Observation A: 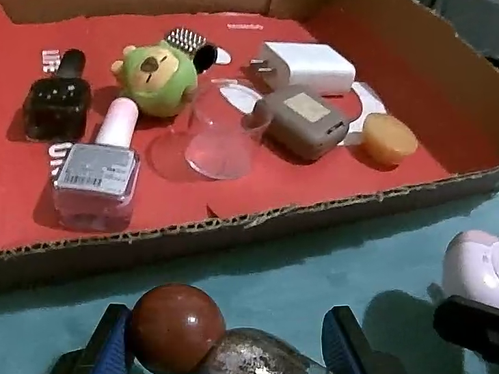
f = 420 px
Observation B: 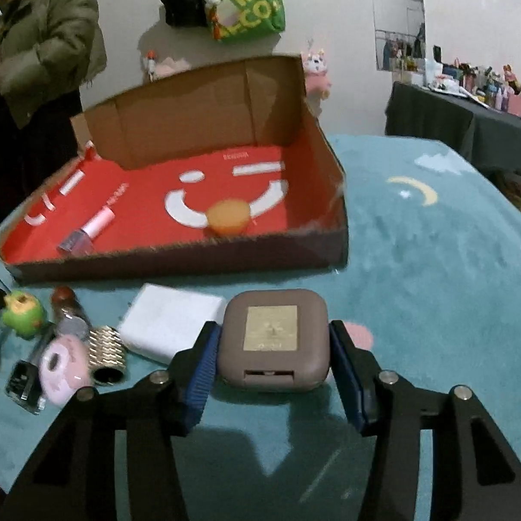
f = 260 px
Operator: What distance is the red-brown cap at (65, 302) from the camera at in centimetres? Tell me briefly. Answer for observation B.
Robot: The red-brown cap at (65, 302) appears at a camera distance of 15.5 centimeters.
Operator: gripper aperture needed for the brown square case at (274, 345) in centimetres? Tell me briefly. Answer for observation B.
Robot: The brown square case at (274, 345) measures 4.6 centimeters across.
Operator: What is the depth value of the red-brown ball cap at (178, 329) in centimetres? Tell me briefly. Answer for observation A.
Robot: Measured from the camera, the red-brown ball cap at (178, 329) is 10.2 centimeters away.
